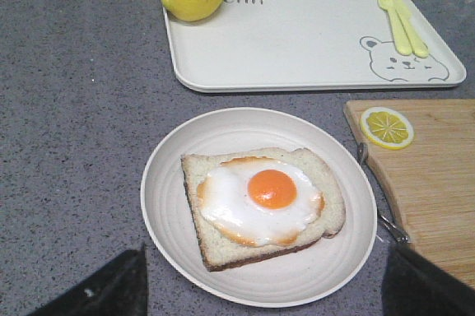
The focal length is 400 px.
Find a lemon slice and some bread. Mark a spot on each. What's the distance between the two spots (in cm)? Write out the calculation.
Lemon slice: at (387, 127), depth ≈ 43.0 cm
Bread: at (222, 254), depth ≈ 30.5 cm
Difference in the image plane ≈ 19.7 cm
Depth difference = 43.0 - 30.5 = 12.5 cm
Straight-line distance = √(difference in the image plane² + depth difference²) = √(19.7² + 12.5²) = 23.3 cm
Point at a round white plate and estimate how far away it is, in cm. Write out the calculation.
Position in the image: (300, 277)
Opposite edges: (145, 169), (372, 245)
Span in the image = √((372 - 145)² + (245 - 169)²) = 239 px
Physical span ≈ 19.4 cm
Depth = focal length × physical span / span in the image = 400 × 19.4 / 239 = 32.5 cm
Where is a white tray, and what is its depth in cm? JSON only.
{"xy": [257, 45], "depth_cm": 50.0}
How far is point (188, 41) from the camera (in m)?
0.48
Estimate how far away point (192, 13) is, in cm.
48.1
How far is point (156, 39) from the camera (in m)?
0.47
